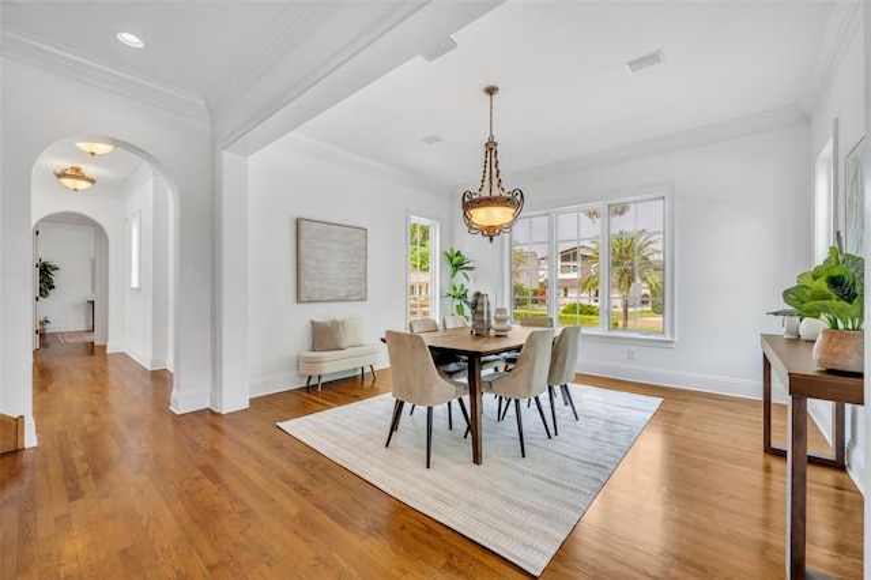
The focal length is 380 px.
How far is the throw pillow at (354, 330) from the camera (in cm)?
468.4
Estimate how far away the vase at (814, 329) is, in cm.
212.5
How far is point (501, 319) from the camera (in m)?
3.27
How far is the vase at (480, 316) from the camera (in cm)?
326.0
